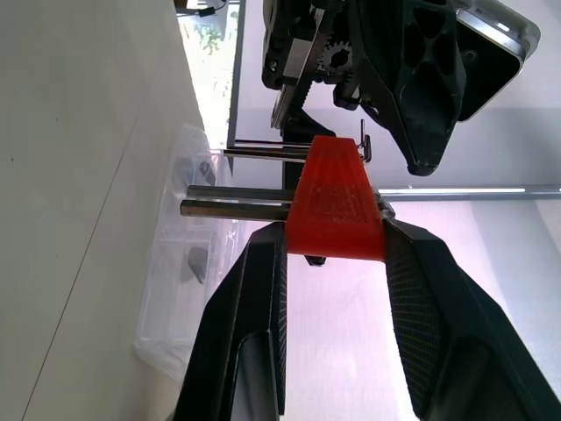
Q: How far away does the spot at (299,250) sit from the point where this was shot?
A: 100 millimetres
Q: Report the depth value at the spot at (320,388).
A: 750 millimetres
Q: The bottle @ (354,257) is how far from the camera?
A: I can't see the bottle here.
